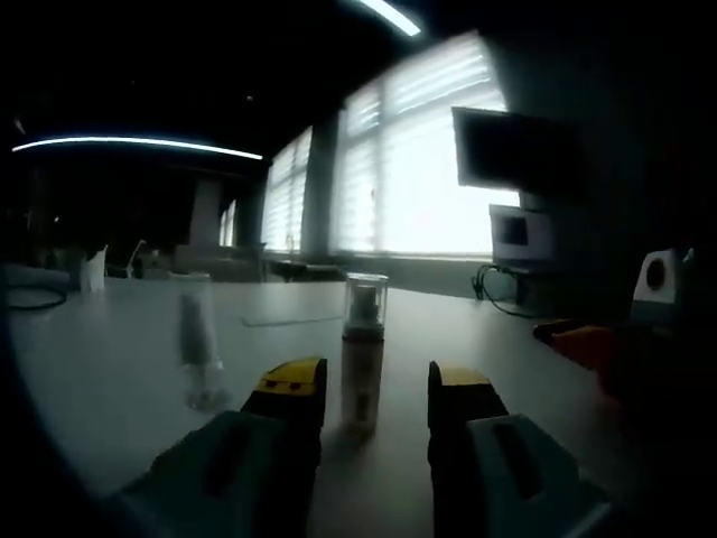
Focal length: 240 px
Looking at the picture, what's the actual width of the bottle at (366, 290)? 2.6 centimetres
